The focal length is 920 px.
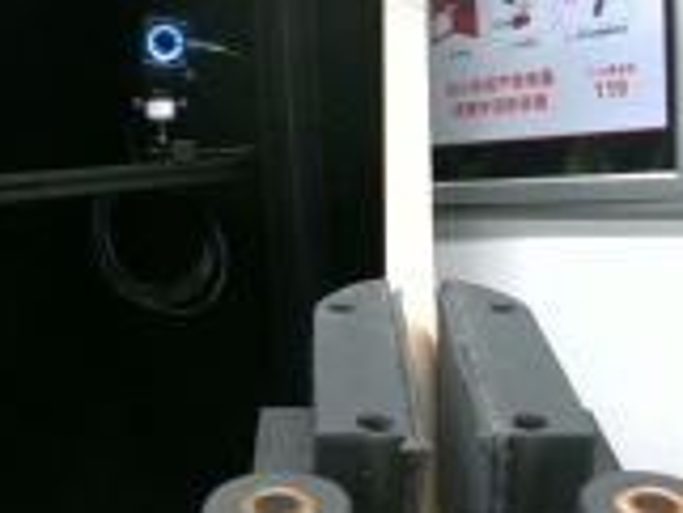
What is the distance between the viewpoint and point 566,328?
1561 mm

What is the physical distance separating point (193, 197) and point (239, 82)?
206 millimetres

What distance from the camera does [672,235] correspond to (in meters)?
1.416

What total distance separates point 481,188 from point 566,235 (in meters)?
0.174

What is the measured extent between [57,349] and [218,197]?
1.240 feet

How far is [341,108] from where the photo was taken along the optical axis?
1517 millimetres

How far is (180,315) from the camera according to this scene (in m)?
1.533

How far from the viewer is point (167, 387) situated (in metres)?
1.523

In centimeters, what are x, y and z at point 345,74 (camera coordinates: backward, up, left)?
(-150.5, 29.3, -0.7)

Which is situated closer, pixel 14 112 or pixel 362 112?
pixel 14 112

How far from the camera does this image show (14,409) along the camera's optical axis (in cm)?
133.0

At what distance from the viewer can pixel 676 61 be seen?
1.361m

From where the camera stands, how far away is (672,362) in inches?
56.71

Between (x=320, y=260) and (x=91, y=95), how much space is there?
17.61 inches

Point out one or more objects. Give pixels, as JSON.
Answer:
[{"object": "stick", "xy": [405, 112]}]

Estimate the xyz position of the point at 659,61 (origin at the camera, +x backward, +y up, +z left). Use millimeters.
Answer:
(-1376, 287, -470)

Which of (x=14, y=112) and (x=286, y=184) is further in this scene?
(x=286, y=184)
